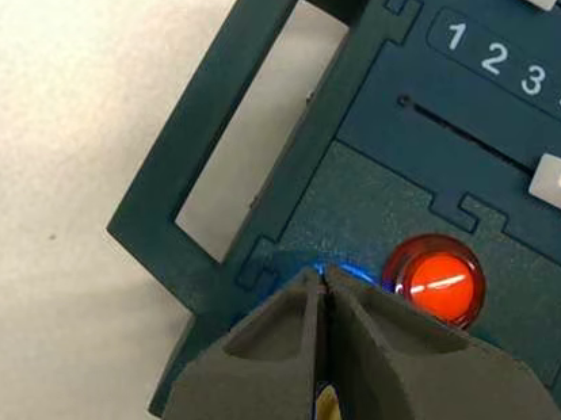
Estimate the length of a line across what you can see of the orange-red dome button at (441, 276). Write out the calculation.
True span: about 3.1 cm
Edge pixels: (395, 250), (482, 299)
Span in pixels = sqrt((482 - 395)^2 + (299 - 250)^2) = 100 px
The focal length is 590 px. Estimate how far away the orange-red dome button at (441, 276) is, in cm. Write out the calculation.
Depth = focal length * true span / span in pixels = 590 * 3.1 / 100 = 18.3 cm
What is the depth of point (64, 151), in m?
0.259
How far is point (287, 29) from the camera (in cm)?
27.2
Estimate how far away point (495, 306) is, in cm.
18.6
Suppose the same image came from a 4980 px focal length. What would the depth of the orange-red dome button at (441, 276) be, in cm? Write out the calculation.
Depth = focal length * true span / span in pixels = 4980 * 3.1 / 100 = 154.4 cm
